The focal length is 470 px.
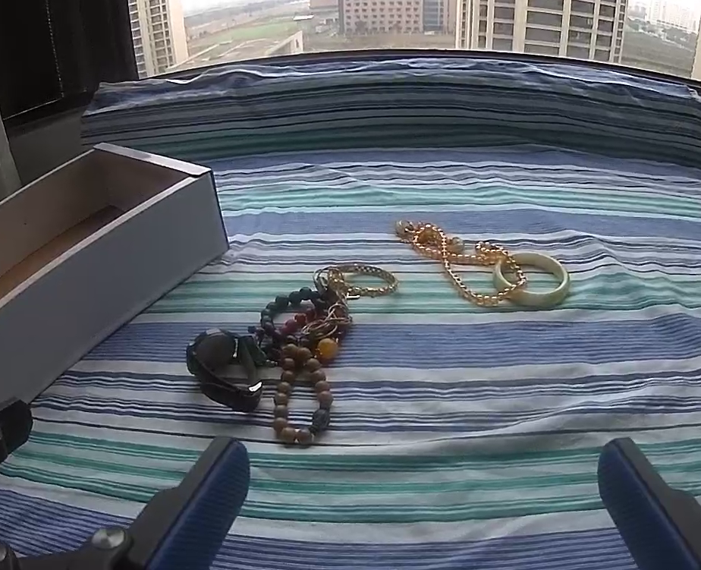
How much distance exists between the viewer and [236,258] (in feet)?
1.711

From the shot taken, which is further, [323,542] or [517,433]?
[517,433]

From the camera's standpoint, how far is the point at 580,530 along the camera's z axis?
240 mm

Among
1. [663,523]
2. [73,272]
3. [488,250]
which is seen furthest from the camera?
[488,250]

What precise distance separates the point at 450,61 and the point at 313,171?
0.309 metres

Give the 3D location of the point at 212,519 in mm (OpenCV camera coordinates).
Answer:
(-32, 51, 91)

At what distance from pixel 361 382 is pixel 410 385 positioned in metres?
0.039

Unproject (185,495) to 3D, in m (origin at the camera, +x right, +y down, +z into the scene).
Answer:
(-0.036, 0.043, 0.087)

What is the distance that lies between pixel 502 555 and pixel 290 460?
15.7cm

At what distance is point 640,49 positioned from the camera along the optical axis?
0.734 metres

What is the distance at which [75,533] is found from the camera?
265 mm

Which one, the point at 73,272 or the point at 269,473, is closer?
the point at 269,473

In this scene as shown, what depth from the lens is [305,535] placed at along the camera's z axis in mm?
265

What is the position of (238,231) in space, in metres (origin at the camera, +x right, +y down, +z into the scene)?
(-0.140, -0.066, 0.567)

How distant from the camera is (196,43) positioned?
854mm

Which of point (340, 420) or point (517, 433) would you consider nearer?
point (517, 433)

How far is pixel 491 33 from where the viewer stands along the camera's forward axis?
0.779 m

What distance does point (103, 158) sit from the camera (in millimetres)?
617

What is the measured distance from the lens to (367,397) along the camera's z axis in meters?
0.351

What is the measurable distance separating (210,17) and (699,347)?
3.256 feet

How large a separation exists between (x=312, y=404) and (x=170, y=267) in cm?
23.4

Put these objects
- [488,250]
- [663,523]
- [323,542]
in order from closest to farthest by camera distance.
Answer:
[663,523] → [323,542] → [488,250]

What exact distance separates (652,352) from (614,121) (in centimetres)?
51.0
